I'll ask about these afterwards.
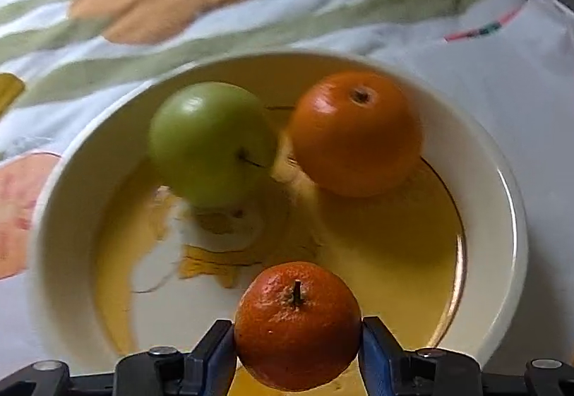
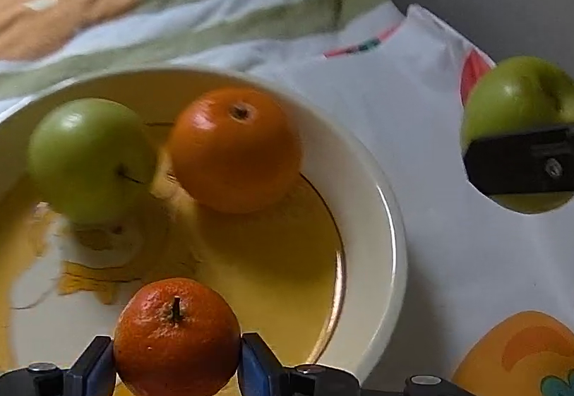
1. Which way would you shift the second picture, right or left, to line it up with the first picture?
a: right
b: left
a
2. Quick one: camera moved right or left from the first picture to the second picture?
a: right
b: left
a
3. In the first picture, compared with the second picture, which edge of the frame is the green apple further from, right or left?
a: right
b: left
b
